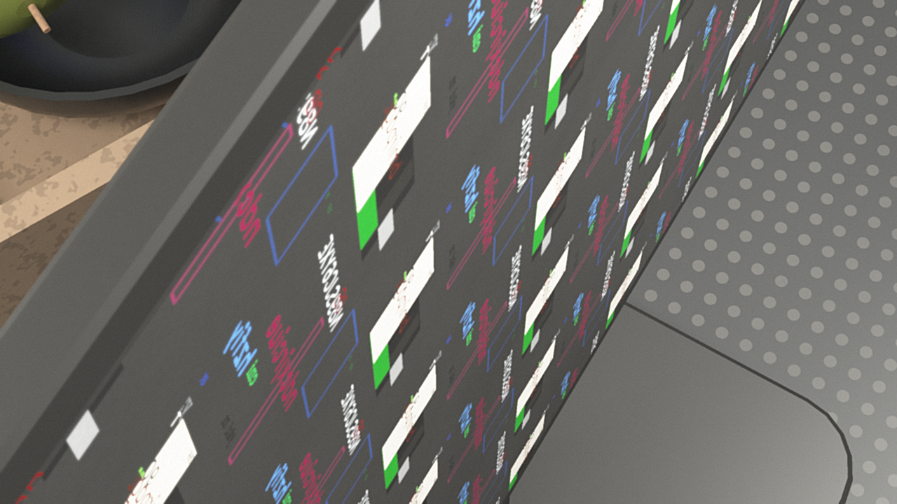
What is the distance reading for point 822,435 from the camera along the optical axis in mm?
610

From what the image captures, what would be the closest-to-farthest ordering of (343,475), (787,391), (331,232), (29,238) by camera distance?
(331,232)
(343,475)
(29,238)
(787,391)

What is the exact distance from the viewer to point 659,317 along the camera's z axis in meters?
0.638

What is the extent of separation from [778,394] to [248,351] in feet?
1.382

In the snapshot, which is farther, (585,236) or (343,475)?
(585,236)

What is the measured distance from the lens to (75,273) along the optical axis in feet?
0.571

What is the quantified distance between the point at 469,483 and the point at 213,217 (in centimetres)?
24.6

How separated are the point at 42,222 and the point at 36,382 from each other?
0.412 meters

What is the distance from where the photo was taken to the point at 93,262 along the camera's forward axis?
0.175m

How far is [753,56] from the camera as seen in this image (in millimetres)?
512

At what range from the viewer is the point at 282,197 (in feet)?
0.658

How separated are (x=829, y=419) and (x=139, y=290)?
0.464 meters

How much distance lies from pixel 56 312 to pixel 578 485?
443 millimetres

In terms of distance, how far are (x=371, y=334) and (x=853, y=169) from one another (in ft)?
1.387

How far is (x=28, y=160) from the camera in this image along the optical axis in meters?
0.658

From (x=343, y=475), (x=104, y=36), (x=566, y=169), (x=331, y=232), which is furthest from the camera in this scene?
(x=104, y=36)

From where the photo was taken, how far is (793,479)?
60.5cm

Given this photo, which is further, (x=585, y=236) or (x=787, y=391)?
(x=787, y=391)

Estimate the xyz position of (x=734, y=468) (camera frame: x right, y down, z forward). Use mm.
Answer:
(91, 69, 606)

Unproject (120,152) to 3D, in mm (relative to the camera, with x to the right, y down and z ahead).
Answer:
(-100, -30, 579)

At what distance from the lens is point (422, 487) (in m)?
0.369

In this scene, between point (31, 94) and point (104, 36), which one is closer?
point (31, 94)

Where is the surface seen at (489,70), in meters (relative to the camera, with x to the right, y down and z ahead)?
(0.005, -0.024, 0.255)
